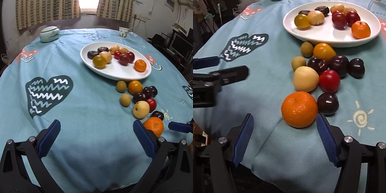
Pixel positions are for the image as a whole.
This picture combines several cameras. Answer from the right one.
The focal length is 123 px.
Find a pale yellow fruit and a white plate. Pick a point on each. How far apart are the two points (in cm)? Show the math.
Pale yellow fruit: pixel (305, 79), depth ≈ 16.7 cm
White plate: pixel (335, 36), depth ≈ 24.6 cm
Gap across the image ≈ 13.3 cm
Depth gap = 24.6 - 16.7 = 7.9 cm
Total distance = sqrt(gap across the image^2 + depth gap^2) = sqrt(13.3^2 + 7.9^2) = 15.5 cm
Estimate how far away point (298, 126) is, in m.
0.138
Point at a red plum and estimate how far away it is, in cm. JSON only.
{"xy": [329, 81], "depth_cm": 16.1}
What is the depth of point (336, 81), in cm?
16.0
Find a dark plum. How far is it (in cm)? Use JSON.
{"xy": [328, 103], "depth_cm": 14.3}
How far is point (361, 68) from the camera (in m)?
0.166
